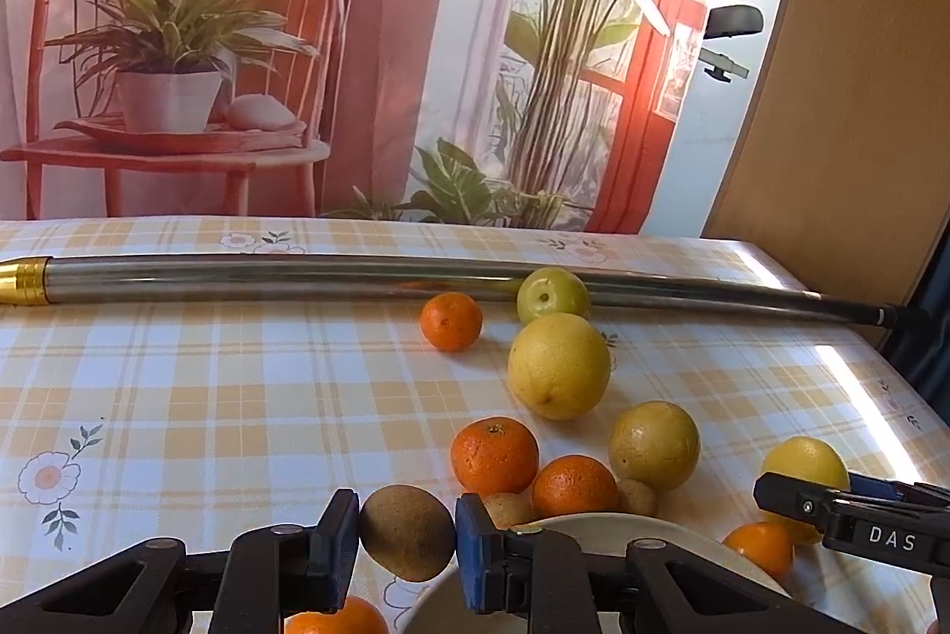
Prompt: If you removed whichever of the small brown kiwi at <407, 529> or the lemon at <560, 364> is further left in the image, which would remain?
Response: the lemon

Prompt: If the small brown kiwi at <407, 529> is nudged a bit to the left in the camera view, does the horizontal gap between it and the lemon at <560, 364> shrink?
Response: no

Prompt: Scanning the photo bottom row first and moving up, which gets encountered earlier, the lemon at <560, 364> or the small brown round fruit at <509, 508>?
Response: the small brown round fruit

